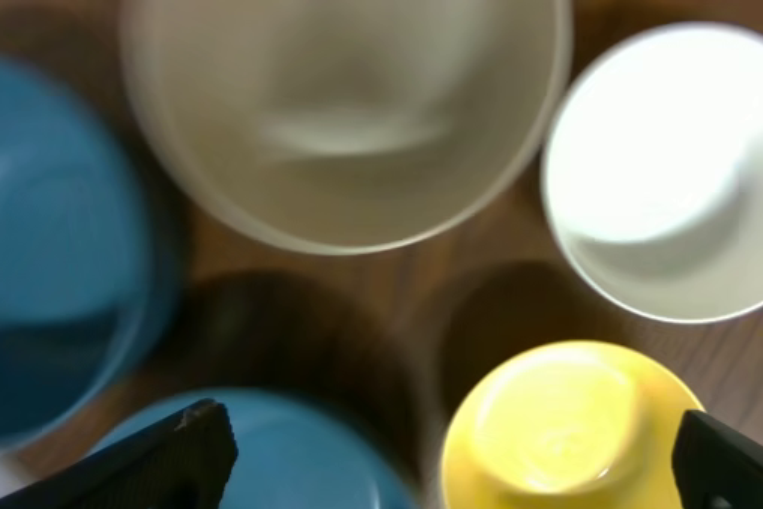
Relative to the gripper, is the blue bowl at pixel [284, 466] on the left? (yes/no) Yes
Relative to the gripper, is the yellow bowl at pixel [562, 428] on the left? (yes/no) No
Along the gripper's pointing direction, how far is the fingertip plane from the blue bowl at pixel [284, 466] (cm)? 12 centimeters
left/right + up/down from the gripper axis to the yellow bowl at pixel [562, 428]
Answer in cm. Right: 6 centimeters / down: 11 centimeters
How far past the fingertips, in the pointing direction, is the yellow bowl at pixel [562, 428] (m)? 0.12 meters
